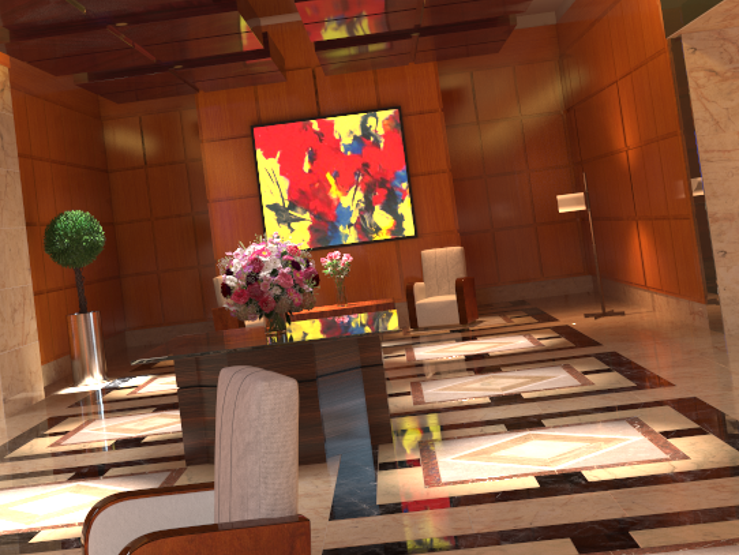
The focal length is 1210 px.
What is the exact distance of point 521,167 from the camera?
1796 centimetres

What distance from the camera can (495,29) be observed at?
507 inches

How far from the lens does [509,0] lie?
36.7 feet

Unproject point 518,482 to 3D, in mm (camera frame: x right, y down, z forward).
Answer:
(741, 1013, 6227)

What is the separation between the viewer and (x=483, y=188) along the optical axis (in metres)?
18.0

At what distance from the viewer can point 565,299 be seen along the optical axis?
56.5ft

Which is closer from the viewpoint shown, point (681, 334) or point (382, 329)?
point (382, 329)

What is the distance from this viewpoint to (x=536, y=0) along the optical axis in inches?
658

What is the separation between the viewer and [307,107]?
51.8ft

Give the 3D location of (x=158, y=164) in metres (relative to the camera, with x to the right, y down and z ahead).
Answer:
(-3.19, -1.71, 18.06)

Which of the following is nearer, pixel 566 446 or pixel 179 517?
pixel 179 517

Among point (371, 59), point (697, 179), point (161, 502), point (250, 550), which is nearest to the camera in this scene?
point (250, 550)

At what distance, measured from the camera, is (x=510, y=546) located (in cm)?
509

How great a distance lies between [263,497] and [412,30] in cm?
982

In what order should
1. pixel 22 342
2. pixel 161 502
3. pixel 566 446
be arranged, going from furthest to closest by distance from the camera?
pixel 22 342 → pixel 566 446 → pixel 161 502

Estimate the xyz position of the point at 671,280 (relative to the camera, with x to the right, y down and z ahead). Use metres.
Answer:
(3.10, 0.01, 12.73)

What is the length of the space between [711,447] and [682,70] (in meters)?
5.53

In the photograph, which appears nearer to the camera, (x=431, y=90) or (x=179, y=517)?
(x=179, y=517)

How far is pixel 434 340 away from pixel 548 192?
5.04 metres

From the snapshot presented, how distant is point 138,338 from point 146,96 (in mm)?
4864

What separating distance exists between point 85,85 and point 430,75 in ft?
15.8

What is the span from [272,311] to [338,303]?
17.8ft

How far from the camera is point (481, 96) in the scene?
17924 mm
